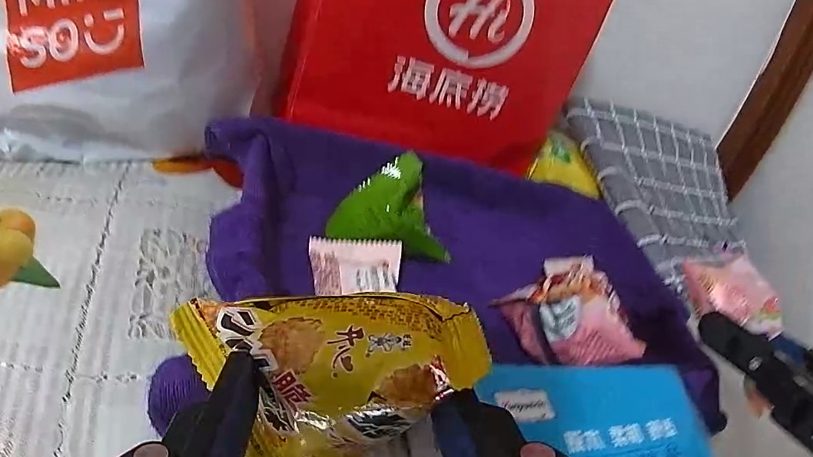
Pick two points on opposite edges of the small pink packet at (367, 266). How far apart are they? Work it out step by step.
True span ≈ 5.2 cm
Endpoints: (310, 266), (400, 266)
Span in the image = 400 - 310 = 90 px
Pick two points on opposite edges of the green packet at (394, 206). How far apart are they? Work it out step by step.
True span ≈ 5.4 cm
Endpoints: (387, 241), (407, 152)
Span in the image = √((407 - 387)² + (241 - 152)²) = 91 px
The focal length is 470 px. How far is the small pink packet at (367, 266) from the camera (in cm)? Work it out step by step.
Depth = focal length × true span / span in the image = 470 × 5.2 / 90 = 27.2 cm
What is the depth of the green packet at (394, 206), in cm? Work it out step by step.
Depth = focal length × true span / span in the image = 470 × 5.4 / 91 = 27.9 cm
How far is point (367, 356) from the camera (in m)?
0.105
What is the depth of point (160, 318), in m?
0.220
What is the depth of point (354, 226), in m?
0.285
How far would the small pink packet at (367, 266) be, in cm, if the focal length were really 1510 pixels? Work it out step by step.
Depth = focal length × true span / span in the image = 1510 × 5.2 / 90 = 87.2 cm
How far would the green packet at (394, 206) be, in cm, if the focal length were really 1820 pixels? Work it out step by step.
Depth = focal length × true span / span in the image = 1820 × 5.4 / 91 = 108.0 cm
